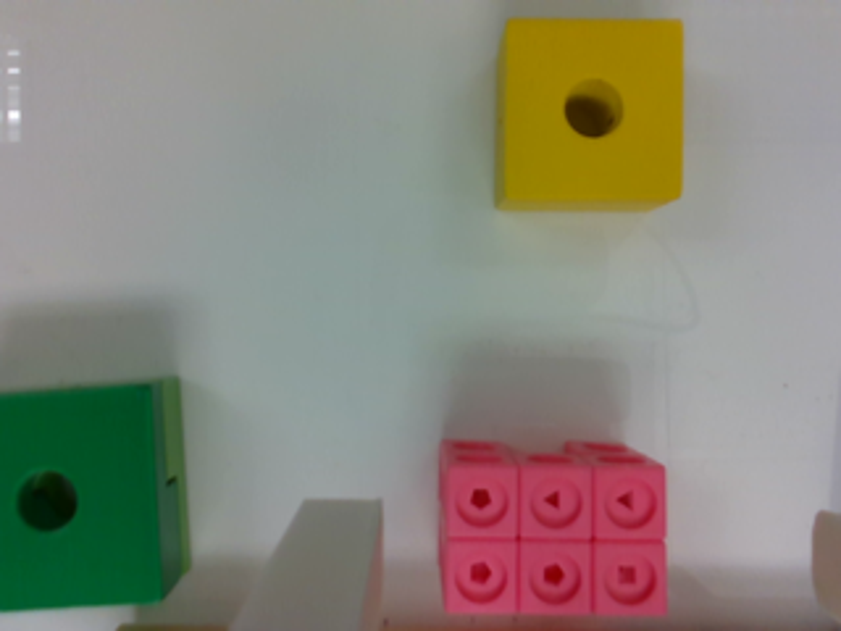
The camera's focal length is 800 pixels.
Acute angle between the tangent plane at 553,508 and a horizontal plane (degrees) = 5
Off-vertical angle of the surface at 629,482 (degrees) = 79
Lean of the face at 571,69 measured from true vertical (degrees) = 85
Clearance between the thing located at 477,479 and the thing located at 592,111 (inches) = 3
